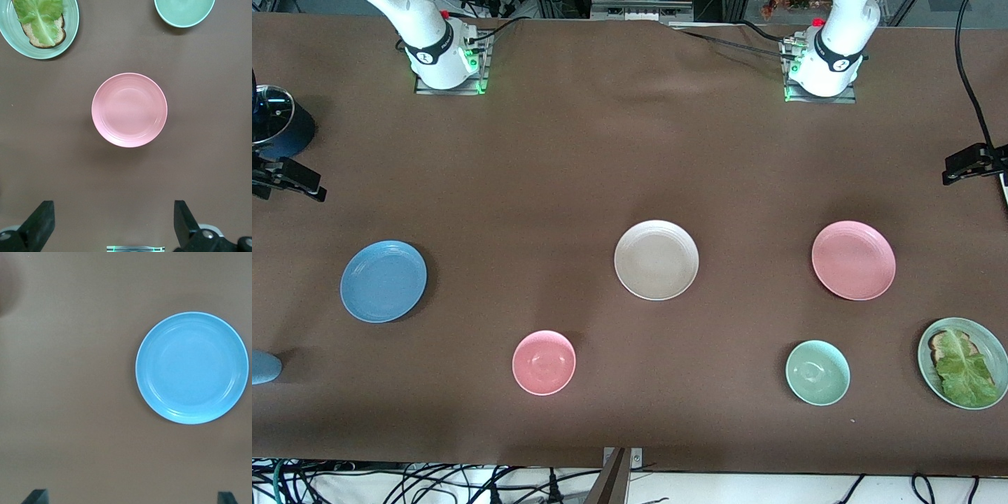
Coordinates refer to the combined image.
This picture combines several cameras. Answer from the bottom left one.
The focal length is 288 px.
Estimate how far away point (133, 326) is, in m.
0.522
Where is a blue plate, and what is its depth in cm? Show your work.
Location: (193, 367)
Edges: (135, 368), (249, 368)
Apparent size = 249 - 135 = 114 px
Actual size ≈ 20.3 cm
Distance from the camera = focal length * actual size / apparent size = 288 * 20.3 / 114 = 51.3 cm
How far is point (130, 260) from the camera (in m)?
0.504
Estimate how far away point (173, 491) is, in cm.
56.8
